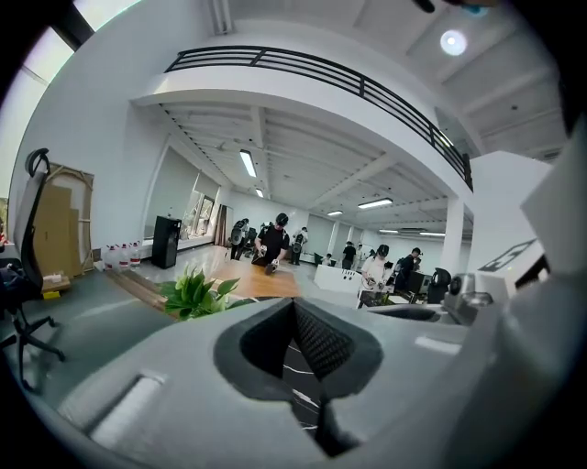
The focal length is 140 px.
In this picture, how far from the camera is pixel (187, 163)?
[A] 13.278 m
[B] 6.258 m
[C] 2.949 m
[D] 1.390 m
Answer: [C] 2.949 m
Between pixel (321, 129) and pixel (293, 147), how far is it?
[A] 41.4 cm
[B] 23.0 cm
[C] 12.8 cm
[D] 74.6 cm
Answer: [D] 74.6 cm
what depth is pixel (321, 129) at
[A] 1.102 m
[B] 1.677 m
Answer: [B] 1.677 m
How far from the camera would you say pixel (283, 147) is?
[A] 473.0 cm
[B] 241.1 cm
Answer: [B] 241.1 cm
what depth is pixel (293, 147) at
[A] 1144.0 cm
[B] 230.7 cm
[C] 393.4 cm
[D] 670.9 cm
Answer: [B] 230.7 cm
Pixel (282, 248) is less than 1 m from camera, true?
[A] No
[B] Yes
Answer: [A] No
